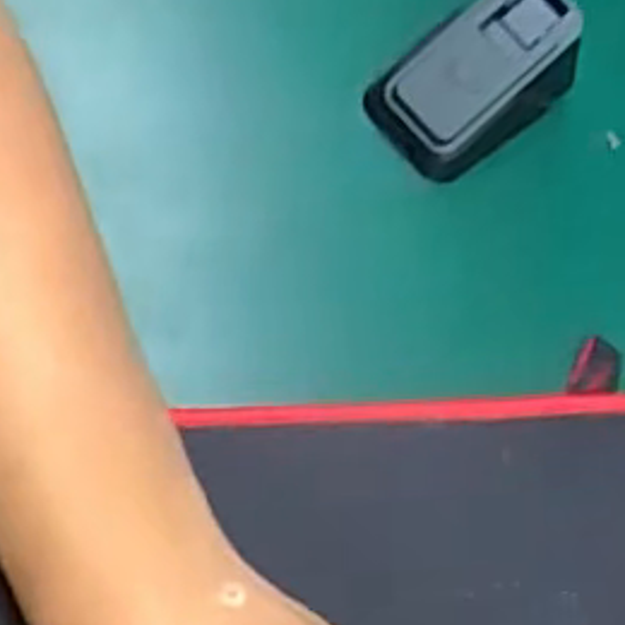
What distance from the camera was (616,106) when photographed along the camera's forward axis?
0.460 meters

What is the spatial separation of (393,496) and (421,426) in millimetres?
23

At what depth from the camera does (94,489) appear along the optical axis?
0.344 m

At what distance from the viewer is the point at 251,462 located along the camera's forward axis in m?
0.401

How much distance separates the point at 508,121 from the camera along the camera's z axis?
0.432 metres

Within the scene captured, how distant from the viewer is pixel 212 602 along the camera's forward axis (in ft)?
1.109

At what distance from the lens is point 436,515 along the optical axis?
406 millimetres

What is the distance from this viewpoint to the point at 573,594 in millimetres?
405

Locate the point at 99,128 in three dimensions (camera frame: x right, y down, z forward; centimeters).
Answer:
(-6.8, -5.9, 42.5)

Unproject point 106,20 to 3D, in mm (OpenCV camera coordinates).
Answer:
(-68, -96, 439)

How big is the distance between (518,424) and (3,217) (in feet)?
0.557

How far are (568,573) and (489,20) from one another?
0.563 feet

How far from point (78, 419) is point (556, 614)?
0.155m

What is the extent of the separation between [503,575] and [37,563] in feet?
0.467

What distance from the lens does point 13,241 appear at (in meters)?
0.347

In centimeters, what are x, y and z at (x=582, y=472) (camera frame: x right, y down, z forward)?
(8.1, 4.8, 41.3)

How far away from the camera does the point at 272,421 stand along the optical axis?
40.4 cm

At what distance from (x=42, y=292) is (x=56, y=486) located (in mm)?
52
